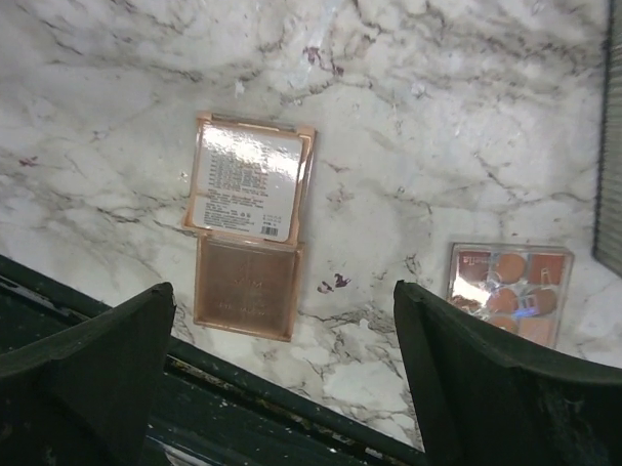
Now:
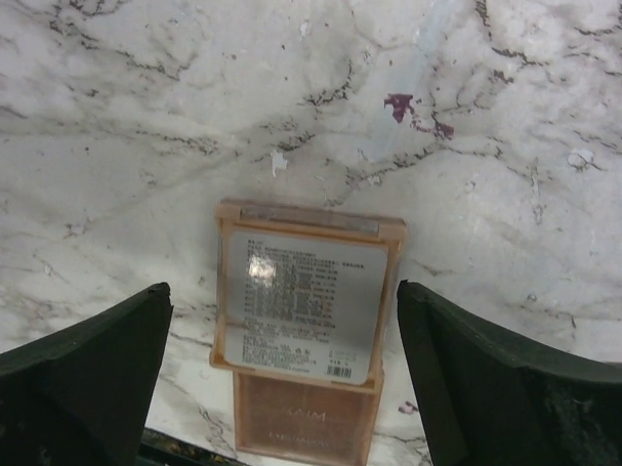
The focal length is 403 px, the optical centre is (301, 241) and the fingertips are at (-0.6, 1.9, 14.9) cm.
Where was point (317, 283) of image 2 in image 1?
[257, 163]
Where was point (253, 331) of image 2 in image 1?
[213, 199]
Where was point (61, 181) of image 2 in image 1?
[96, 99]
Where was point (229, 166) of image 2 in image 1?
[208, 90]
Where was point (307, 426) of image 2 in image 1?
[248, 295]
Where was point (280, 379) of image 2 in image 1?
[229, 245]
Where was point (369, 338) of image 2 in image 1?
[290, 205]
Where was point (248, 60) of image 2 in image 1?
[224, 23]
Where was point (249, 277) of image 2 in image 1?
[214, 158]
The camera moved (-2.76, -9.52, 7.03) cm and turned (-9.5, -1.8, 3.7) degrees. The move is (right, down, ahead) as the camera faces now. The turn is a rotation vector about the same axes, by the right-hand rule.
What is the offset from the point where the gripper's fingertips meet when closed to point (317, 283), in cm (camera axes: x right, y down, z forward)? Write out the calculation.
In image 1: (257, 163)
Lens distortion: small
With the camera's turn undone = (257, 163) rotated by (9.5, 1.8, -3.7) degrees = (261, 94)
Disparity in y = 94 - 283 = -189 px
Pixels from centre = 94 - 241 = -147 px
Depth = (focal length * move down - pixels from centre * move ahead) / disparity = (403 * (-9.52) - (-147) * 7.03) / (-189) = (-3836.56 - (-1033.41)) / (-189) = -2803.15 / (-189) = 14.8 cm
Right of the camera = (x - centre x) * depth / focal length = (317 - 301) * 14.8 / 403 = 0.6 cm
Down from the camera = (y - centre y) * depth / focal length = (283 - 241) * 14.8 / 403 = 1.5 cm
Offset = (right, down, depth) - fingertips = (0.6, 1.5, 14.8) - (-0.6, 1.9, 14.9) = (1.2, -0.4, -0.1) cm
If I closed now, would that point be between the fingertips? yes
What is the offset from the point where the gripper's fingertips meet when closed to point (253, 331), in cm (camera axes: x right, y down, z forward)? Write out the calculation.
In image 1: (213, 199)
Lens distortion: small
With the camera's turn undone = (213, 199) rotated by (9.5, 1.8, -3.7) degrees = (219, 136)
Disparity in y = 136 - 331 = -195 px
Pixels from centre = 136 - 241 = -105 px
Depth = (focal length * move down - pixels from centre * move ahead) / disparity = (403 * (-9.52) - (-105) * 7.03) / (-195) = (-3836.56 - (-738.15)) / (-195) = -3098.41 / (-195) = 15.9 cm
Right of the camera = (x - centre x) * depth / focal length = (253 - 301) * 15.9 / 403 = -1.9 cm
Down from the camera = (y - centre y) * depth / focal length = (331 - 241) * 15.9 / 403 = 3.6 cm
Offset = (right, down, depth) - fingertips = (-1.9, 3.6, 15.9) - (-0.6, 1.9, 14.9) = (-1.3, 1.7, 1.0) cm
If I closed now, would that point be between the fingertips? maybe
